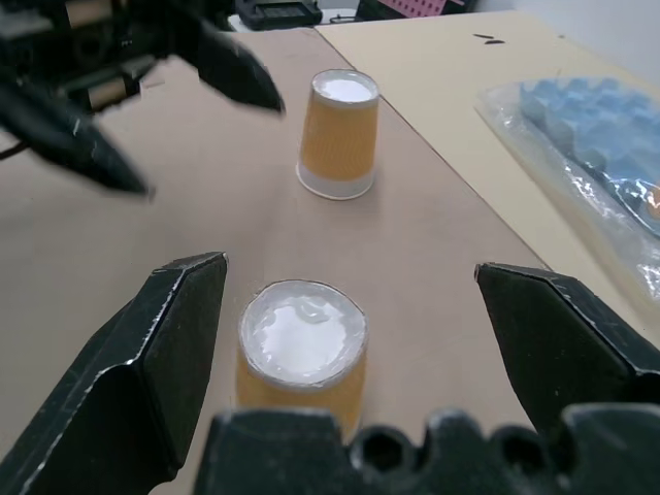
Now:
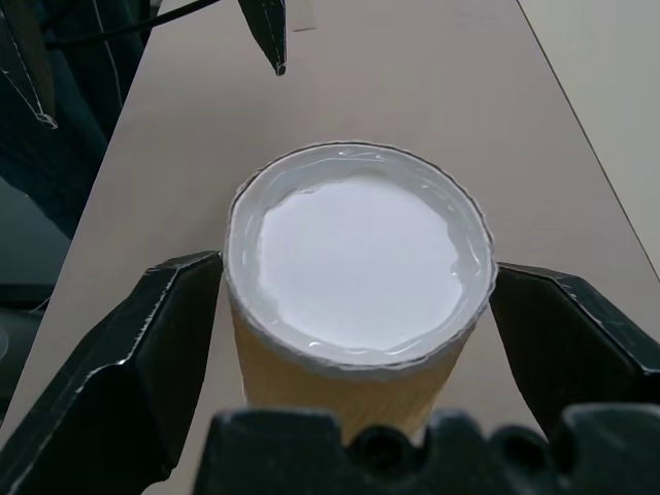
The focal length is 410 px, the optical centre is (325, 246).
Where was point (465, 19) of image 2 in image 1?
[293, 61]
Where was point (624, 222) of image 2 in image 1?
[454, 179]
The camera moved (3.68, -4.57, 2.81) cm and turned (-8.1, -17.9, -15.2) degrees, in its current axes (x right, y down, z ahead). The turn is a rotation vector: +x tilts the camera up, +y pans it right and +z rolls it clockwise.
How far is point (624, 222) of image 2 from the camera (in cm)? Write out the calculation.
Same point in image 1: (454, 179)
Lens distortion: small
With the camera's turn undone = (454, 179) rotated by (8.1, 17.9, 15.2) degrees = (648, 164)
Disparity in y = 164 - 222 = -58 px
Pixels from centre = 164 - 246 = -82 px
Depth = (focal length * move down - pixels from centre * move ahead) / disparity = (410 * (-4.57) - (-82) * 2.81) / (-58) = (-1873.7 - (-230.42)) / (-58) = -1643.28 / (-58) = 28.3 cm
